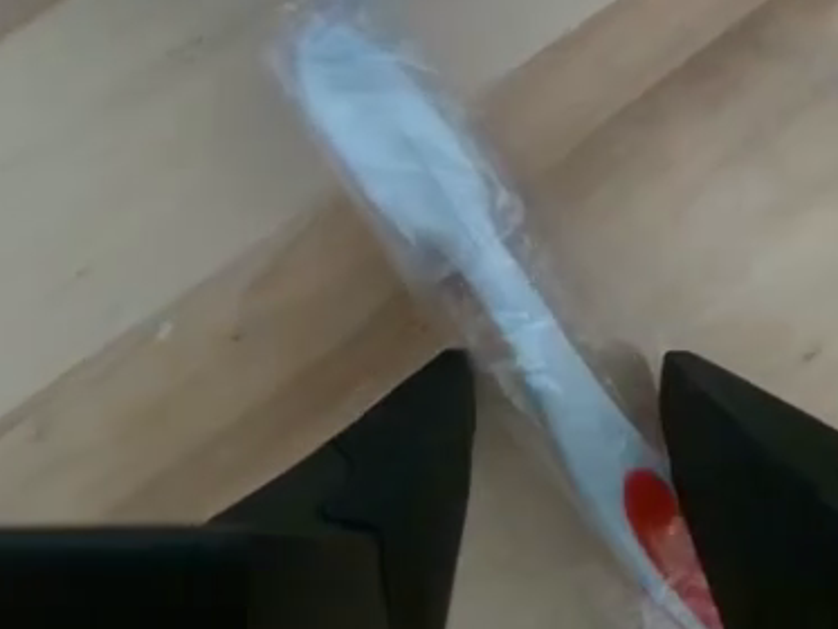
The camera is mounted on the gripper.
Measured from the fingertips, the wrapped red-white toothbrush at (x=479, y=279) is two centimetres away.
